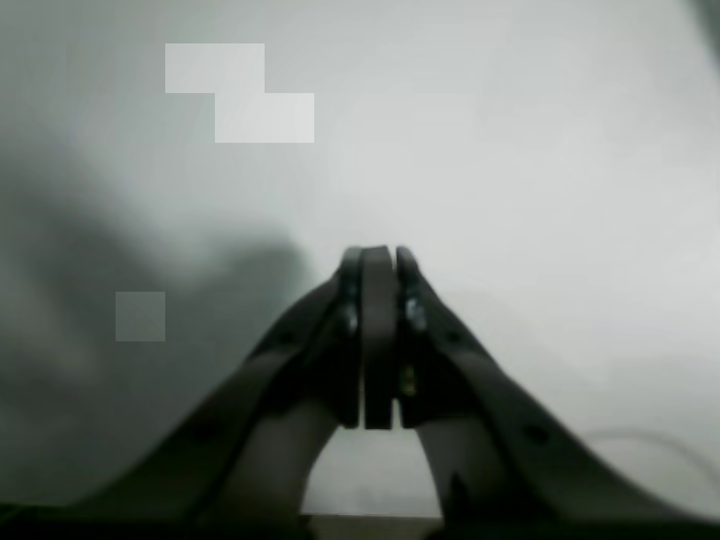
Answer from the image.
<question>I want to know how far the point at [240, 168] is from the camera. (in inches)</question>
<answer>The camera is 7.5in from the point at [240, 168].</answer>
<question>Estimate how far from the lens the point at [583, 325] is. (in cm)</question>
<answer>Approximately 15.8cm.</answer>
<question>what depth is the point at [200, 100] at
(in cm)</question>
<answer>About 19.3cm from the camera.</answer>
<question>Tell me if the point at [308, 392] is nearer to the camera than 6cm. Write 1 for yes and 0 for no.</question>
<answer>0</answer>
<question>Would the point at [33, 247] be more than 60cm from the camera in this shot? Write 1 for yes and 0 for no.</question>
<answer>0</answer>
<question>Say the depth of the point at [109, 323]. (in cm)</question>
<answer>The point at [109, 323] sits about 22.1cm away.</answer>
